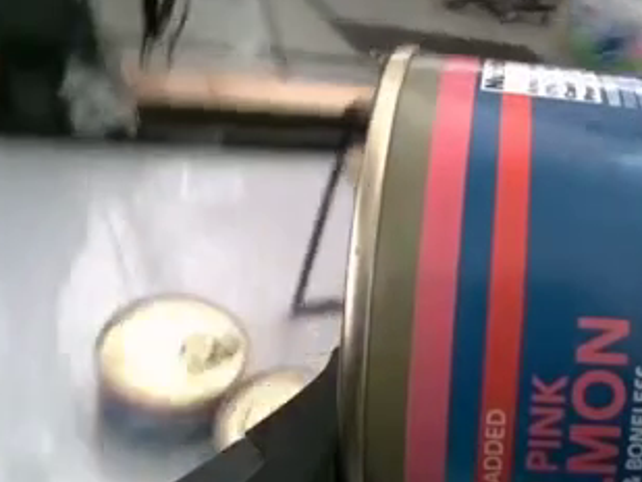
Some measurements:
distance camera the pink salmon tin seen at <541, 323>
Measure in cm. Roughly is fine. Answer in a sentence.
The camera sees the pink salmon tin seen at <541, 323> at a depth of 7 cm.
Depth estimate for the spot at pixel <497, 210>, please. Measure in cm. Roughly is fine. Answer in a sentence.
The range from the camera to the spot at pixel <497, 210> is 8 cm.
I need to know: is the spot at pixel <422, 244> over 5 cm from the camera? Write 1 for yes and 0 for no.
1
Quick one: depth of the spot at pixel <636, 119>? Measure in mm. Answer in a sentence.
In camera coordinates, the spot at pixel <636, 119> has a depth of 84 mm.
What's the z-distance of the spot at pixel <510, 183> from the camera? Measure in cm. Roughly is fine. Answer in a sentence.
From the lens, the spot at pixel <510, 183> is about 8 cm away.
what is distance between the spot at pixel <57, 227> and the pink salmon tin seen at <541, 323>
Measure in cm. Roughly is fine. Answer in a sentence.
The vector from the spot at pixel <57, 227> to the pink salmon tin seen at <541, 323> has a length of 56 cm.
